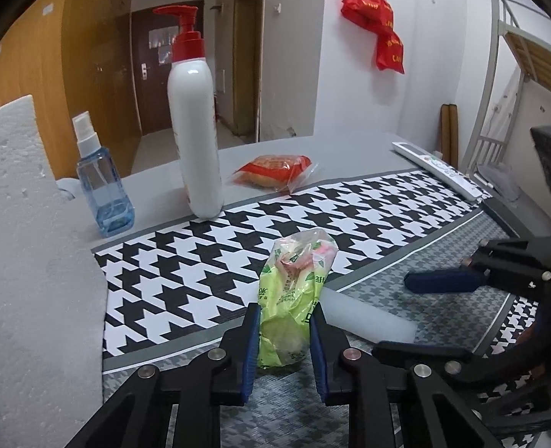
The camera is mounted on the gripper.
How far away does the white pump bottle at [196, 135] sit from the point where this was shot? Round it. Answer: Approximately 17 cm
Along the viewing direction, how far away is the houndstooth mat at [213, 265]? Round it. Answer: Approximately 18 cm
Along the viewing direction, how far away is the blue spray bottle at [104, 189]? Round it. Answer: Approximately 18 cm
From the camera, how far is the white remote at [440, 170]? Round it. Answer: Approximately 31 cm
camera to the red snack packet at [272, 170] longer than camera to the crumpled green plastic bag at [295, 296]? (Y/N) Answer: Y
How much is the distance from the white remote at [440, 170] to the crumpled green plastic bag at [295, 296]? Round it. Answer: Approximately 35 cm
